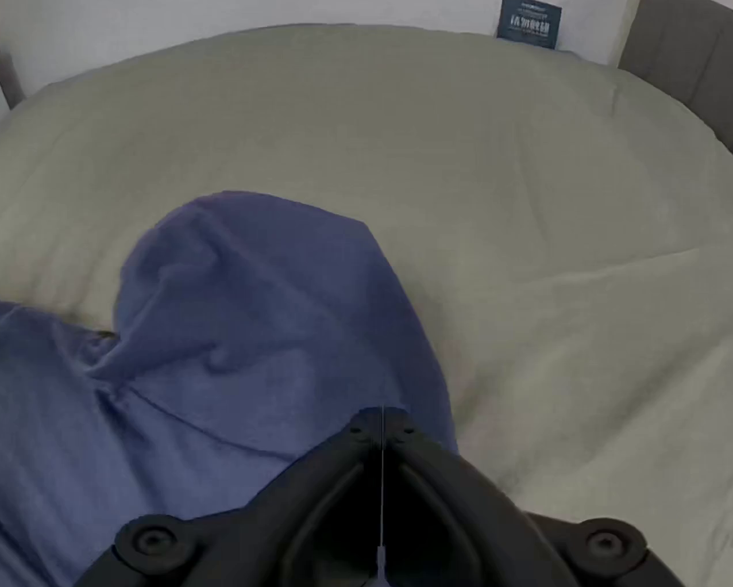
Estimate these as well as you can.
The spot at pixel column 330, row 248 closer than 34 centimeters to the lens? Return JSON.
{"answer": true}
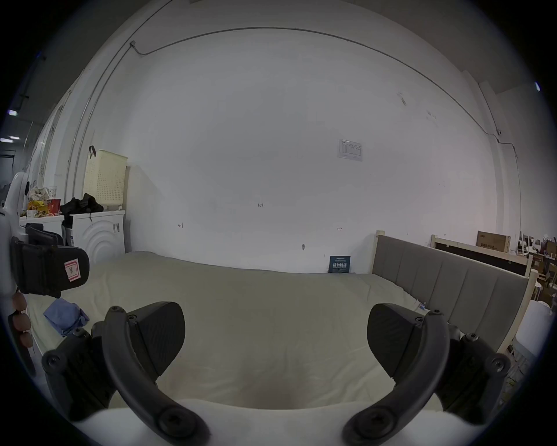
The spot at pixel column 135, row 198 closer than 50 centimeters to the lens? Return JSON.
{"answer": false}
